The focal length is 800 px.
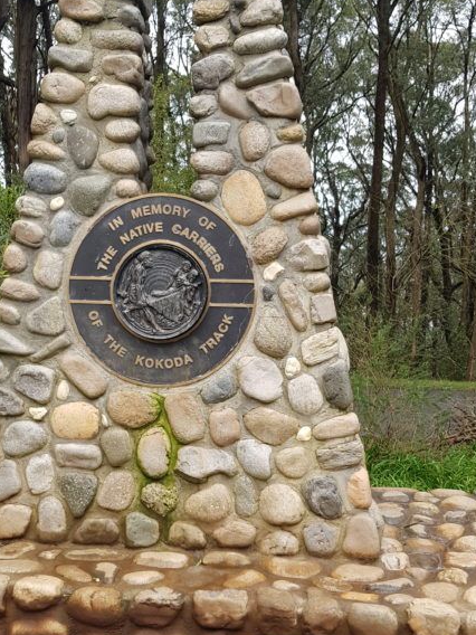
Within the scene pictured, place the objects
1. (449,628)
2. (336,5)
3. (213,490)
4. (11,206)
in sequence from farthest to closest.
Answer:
1. (336,5)
2. (11,206)
3. (213,490)
4. (449,628)

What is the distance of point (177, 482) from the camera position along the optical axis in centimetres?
368

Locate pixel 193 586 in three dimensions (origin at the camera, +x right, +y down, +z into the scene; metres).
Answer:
(-0.19, 1.13, 3.28)

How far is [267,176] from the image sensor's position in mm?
3881

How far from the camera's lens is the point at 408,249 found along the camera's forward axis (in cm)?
1646

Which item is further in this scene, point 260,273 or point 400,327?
point 400,327

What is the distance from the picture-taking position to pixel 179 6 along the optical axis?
17365 mm

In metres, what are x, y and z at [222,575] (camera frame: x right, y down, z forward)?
(-0.07, 1.13, 3.41)

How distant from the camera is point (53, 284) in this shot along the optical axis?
3813 mm

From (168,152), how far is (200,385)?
4073mm

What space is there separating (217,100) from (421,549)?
2.42m

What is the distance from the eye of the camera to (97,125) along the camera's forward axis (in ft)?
13.0

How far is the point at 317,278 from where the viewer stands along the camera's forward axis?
3786 mm

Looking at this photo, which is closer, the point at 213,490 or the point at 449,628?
the point at 449,628

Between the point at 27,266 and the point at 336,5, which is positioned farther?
the point at 336,5

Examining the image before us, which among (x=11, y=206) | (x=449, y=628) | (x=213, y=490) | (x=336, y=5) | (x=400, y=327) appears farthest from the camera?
(x=336, y=5)

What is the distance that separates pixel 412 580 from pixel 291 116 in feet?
7.32

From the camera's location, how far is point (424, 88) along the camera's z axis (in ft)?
62.3

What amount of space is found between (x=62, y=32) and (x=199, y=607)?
280 centimetres

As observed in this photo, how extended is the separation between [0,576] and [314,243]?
81.3 inches

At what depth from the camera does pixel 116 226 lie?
3.85m

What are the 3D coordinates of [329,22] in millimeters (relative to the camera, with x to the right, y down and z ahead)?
(2120, -6911, 19546)

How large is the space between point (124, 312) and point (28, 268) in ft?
1.71
